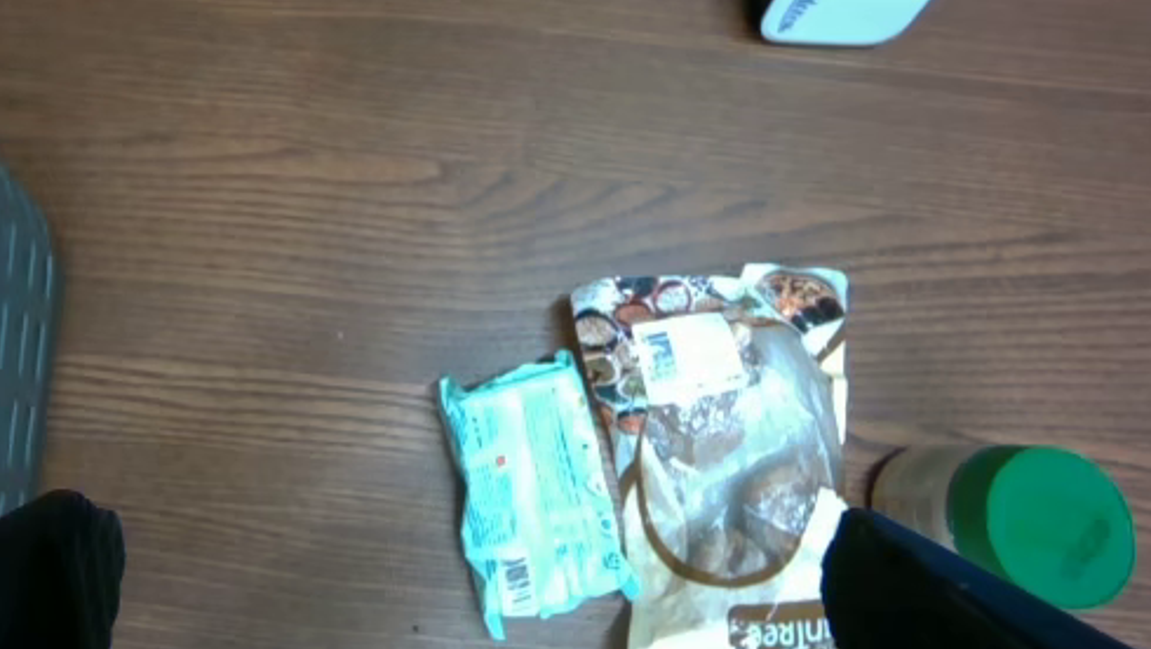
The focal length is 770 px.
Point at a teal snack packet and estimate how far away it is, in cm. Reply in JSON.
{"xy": [541, 544], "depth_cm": 36.0}
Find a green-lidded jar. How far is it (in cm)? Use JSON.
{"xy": [1020, 504], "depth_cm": 31.9}
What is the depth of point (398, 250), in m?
0.411
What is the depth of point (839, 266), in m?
0.429
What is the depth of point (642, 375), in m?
0.371
